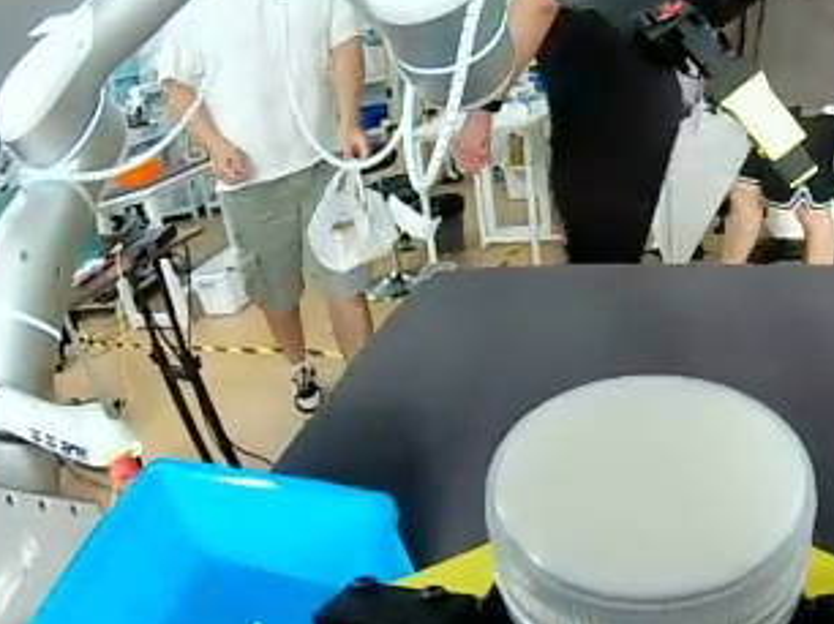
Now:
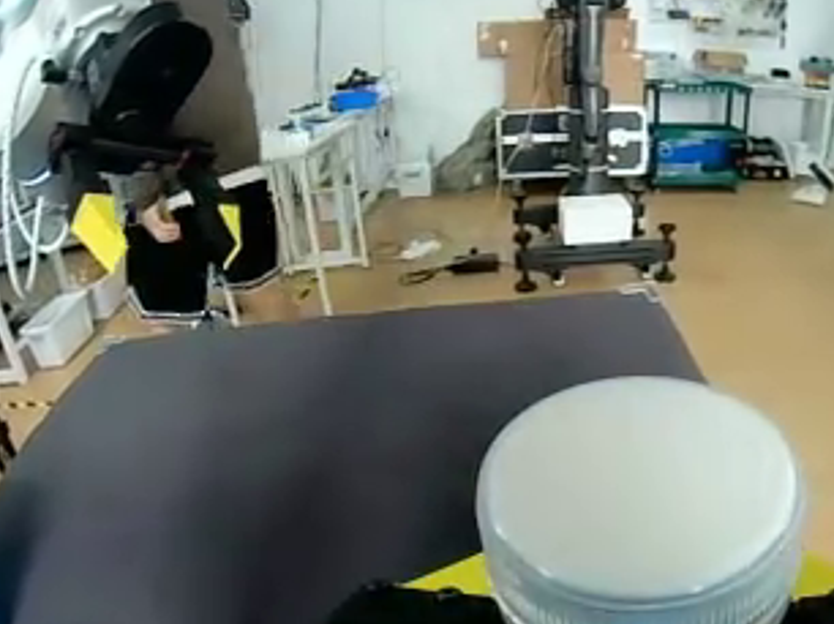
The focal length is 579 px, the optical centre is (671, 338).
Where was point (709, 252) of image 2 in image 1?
out of view
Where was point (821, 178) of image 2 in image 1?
out of view
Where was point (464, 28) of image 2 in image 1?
hidden
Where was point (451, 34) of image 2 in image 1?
hidden
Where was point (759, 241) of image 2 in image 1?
out of view
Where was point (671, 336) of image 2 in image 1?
out of view
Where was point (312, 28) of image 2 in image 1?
hidden
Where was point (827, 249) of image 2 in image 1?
out of view
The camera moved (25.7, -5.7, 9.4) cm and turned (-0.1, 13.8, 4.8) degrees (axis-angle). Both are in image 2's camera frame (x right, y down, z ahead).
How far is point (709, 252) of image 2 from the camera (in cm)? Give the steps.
Match in image 1: out of view, so can't triangulate
Depth ≈ 281.6 cm
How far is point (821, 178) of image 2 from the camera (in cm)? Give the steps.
Match in image 1: out of view, so can't triangulate
Depth ≈ 375.6 cm
